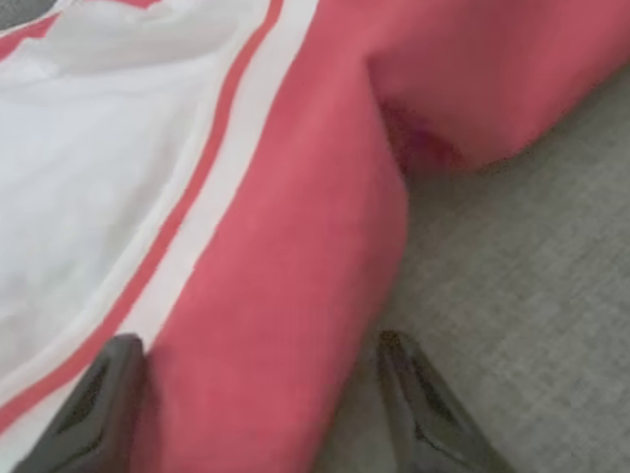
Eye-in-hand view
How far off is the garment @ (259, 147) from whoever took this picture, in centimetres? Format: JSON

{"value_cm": 11.8}

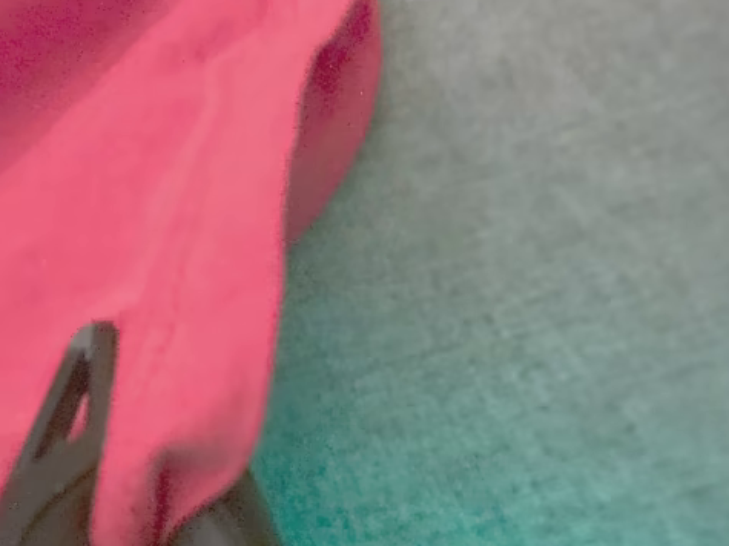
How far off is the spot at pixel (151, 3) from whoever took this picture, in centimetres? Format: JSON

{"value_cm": 13.2}

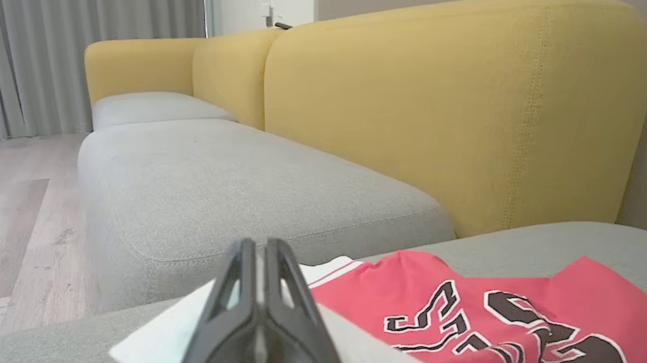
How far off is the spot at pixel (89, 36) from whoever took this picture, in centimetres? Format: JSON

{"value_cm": 303.8}

